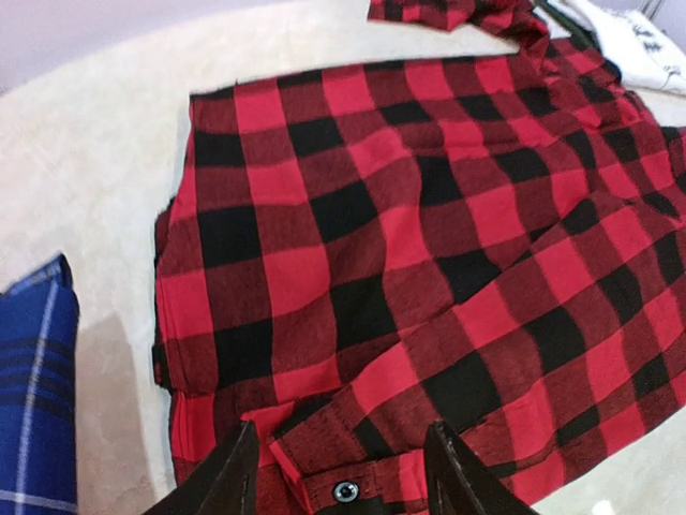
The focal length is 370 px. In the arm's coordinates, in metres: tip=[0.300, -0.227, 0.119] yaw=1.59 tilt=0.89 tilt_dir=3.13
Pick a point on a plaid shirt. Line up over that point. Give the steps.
Plaid shirt: pixel (403, 246)
Going straight down, the gripper lands at: (334, 430)
Offset right in the image: about 0.043 m
Offset up in the image: about 0.113 m
Image right, in the arm's axes = (cos(yaw), sin(yaw)) = (cos(1.59), sin(1.59)) = (-0.019, 1.000)
Image up, in the arm's axes = (-sin(yaw), cos(yaw)) = (-1.000, -0.019)
Move = offset right * image right + offset up * image up = 0.043 * (-0.019, 1.000) + 0.113 * (-1.000, -0.019) = (-0.114, 0.041) m
New position = tip + move = (0.300, -0.227) + (-0.114, 0.041) = (0.186, -0.186) m
Distance to move = sqrt((-0.114)^2 + 0.041^2) = 0.121 m
Lined up before the move (within 0.02 m)? 0.121 >= 0.02, so no
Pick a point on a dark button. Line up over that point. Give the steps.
Dark button: pixel (346, 490)
Going straight down, the gripper lands at: (334, 430)
Offset right in the image: about 0.005 m
Offset up in the image: about -0.034 m
Image right, in the arm's axes = (cos(yaw), sin(yaw)) = (cos(1.59), sin(1.59)) = (-0.019, 1.000)
Image up, in the arm's axes = (-sin(yaw), cos(yaw)) = (-1.000, -0.019)
Move = offset right * image right + offset up * image up = 0.005 * (-0.019, 1.000) + (-0.034) * (-1.000, -0.019) = (0.034, 0.006) m
New position = tip + move = (0.300, -0.227) + (0.034, 0.006) = (0.334, -0.221) m
Distance to move = sqrt(0.034^2 + 0.006^2) = 0.035 m
Lined up before the move (within 0.02 m)? 0.035 >= 0.02, so no
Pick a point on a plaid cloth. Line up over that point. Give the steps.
Plaid cloth: pixel (39, 308)
Going straight down, the gripper lands at: (334, 430)
Offset right in the image: about -0.139 m
Offset up in the image: about 0.040 m
Image right, in the arm's axes = (cos(yaw), sin(yaw)) = (cos(1.59), sin(1.59)) = (-0.019, 1.000)
Image up, in the arm's axes = (-sin(yaw), cos(yaw)) = (-1.000, -0.019)
Move = offset right * image right + offset up * image up = -0.139 * (-0.019, 1.000) + 0.040 * (-1.000, -0.019) = (-0.037, -0.140) m
New position = tip + move = (0.300, -0.227) + (-0.037, -0.140) = (0.263, -0.367) m
Distance to move = sqrt((-0.037)^2 + (-0.140)^2) = 0.145 m
Lined up before the move (within 0.02 m)? 0.145 >= 0.02, so no
